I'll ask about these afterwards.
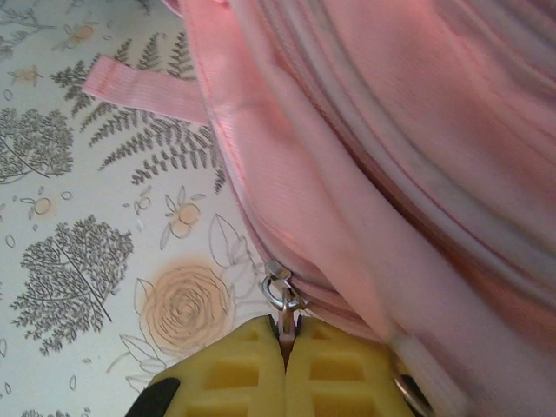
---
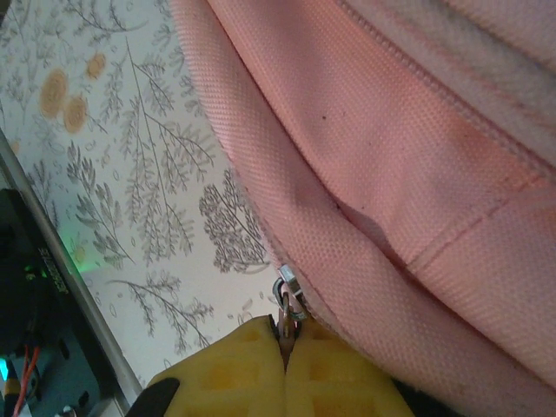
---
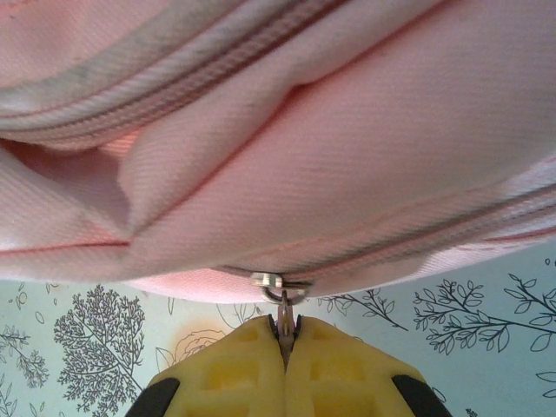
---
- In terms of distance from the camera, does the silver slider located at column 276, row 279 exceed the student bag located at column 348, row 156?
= yes
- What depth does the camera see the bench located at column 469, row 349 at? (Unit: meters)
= 0.108
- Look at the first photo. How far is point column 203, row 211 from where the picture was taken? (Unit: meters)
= 0.162
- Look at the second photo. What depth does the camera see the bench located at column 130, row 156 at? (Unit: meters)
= 0.214
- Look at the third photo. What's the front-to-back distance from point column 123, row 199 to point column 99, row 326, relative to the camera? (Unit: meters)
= 0.088
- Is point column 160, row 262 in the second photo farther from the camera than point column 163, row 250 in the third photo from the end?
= yes
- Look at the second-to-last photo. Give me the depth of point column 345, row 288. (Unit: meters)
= 0.071
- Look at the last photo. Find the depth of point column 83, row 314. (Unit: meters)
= 0.165
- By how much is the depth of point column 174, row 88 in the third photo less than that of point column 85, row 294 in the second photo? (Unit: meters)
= 0.154
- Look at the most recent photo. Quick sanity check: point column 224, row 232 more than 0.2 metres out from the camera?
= no
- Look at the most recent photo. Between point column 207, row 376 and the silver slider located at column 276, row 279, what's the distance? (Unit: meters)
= 0.033
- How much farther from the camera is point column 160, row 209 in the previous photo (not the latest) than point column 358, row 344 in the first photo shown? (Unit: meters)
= 0.122
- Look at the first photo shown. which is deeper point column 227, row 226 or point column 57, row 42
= point column 57, row 42
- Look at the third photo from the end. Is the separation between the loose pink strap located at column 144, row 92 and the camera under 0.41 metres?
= yes
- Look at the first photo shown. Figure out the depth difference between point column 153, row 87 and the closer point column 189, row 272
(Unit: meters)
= 0.042
